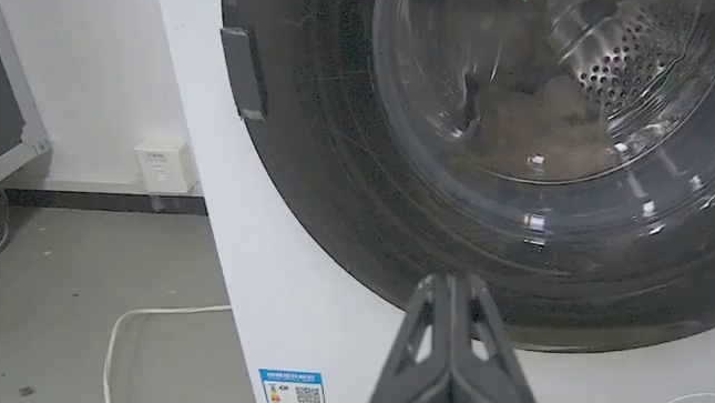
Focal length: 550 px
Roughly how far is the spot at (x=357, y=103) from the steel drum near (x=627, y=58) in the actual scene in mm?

218 mm.

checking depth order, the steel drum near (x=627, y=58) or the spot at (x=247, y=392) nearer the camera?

The steel drum near (x=627, y=58).

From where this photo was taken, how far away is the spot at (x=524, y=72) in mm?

441 mm.

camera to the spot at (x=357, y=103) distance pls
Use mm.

430 mm.

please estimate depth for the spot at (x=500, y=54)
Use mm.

438 mm.

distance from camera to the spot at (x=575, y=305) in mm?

432 mm.

